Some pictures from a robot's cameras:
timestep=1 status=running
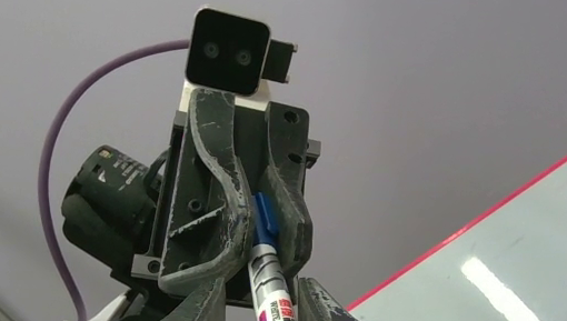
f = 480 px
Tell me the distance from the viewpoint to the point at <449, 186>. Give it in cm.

70.7 cm

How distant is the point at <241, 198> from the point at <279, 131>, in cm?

8.4 cm

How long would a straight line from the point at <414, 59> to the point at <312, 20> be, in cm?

14.6 cm

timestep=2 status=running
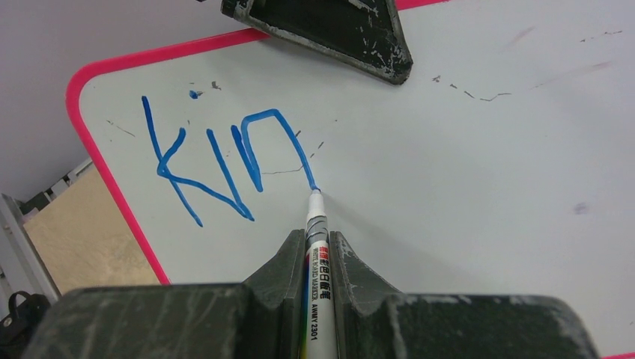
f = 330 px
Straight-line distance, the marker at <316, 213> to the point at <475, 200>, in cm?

9.8 cm

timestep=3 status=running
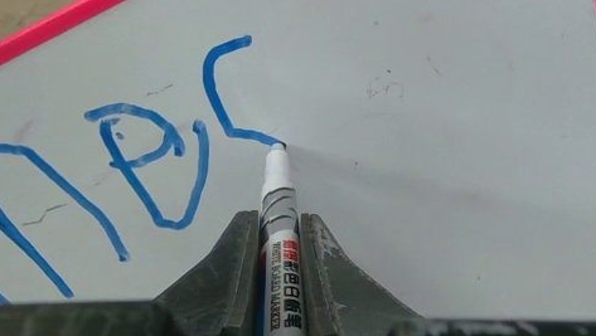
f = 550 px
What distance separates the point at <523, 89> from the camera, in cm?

18.0 cm

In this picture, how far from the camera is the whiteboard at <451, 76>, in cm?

17.4 cm

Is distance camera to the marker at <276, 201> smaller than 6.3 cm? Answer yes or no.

No

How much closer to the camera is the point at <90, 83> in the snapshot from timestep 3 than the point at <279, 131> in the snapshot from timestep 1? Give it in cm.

7.9 cm

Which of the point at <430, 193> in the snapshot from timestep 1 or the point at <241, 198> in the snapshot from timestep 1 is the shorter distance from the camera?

The point at <241, 198> in the snapshot from timestep 1

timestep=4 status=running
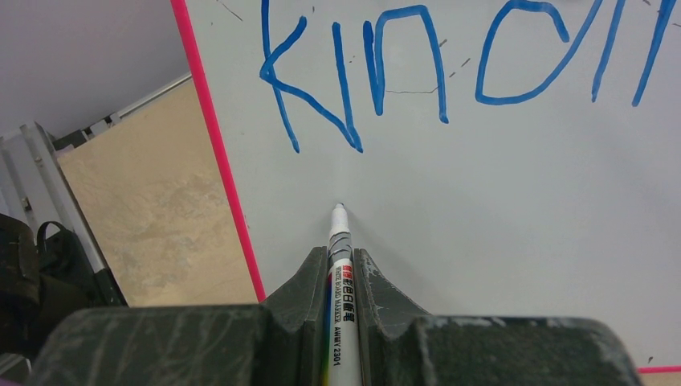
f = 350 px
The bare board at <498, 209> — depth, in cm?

18.9 cm

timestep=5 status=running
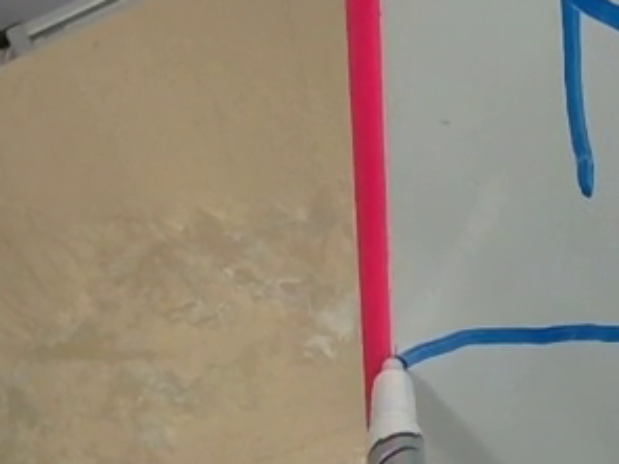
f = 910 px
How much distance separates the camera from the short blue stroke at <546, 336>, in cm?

16.5 cm

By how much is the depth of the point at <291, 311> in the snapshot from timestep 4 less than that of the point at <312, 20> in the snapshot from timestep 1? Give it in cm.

56.4 cm

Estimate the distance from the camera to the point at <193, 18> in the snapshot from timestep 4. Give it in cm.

14.1 cm

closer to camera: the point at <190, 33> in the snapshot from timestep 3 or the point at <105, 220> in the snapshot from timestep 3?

The point at <190, 33> in the snapshot from timestep 3

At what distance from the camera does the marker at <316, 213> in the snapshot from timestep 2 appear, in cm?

15.3 cm

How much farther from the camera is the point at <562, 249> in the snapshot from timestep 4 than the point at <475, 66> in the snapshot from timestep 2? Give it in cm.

4.5 cm

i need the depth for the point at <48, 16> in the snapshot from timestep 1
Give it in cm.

60.6 cm

